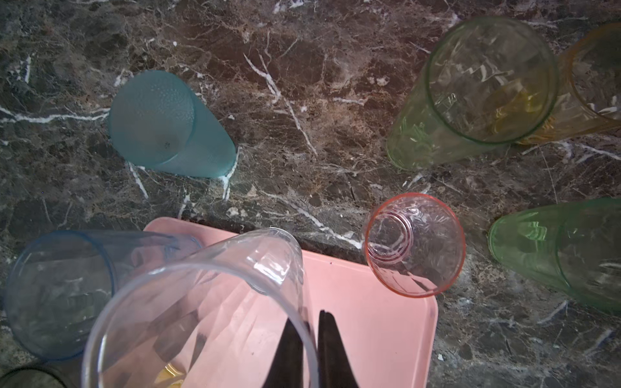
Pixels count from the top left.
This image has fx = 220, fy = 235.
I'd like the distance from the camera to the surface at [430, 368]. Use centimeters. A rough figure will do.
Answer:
26 cm
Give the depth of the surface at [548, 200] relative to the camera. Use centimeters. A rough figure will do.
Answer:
27 cm
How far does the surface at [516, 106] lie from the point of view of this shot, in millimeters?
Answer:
161 mm
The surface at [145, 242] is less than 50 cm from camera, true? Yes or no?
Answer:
yes
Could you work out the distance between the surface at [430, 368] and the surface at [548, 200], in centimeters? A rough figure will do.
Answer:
24 cm
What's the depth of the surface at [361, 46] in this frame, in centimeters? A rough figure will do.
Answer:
29 cm
